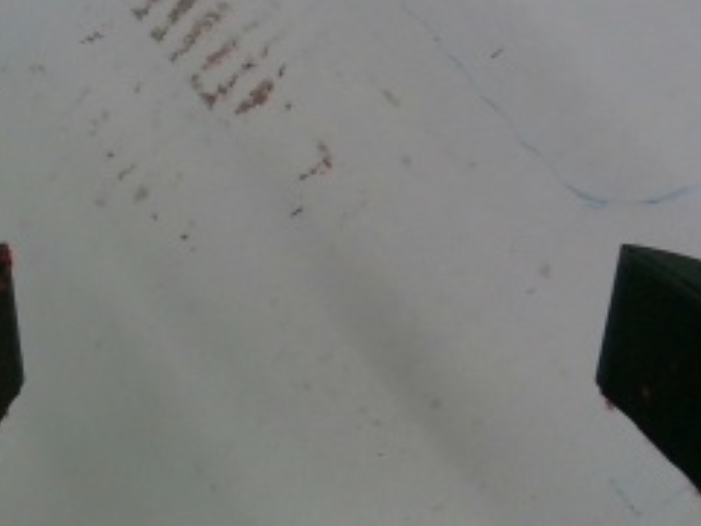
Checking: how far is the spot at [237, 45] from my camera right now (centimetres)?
23.1
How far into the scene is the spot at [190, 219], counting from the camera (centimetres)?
23.0
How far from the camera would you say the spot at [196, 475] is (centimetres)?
23.0
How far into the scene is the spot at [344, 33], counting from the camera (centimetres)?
23.0
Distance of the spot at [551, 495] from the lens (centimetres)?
22.8
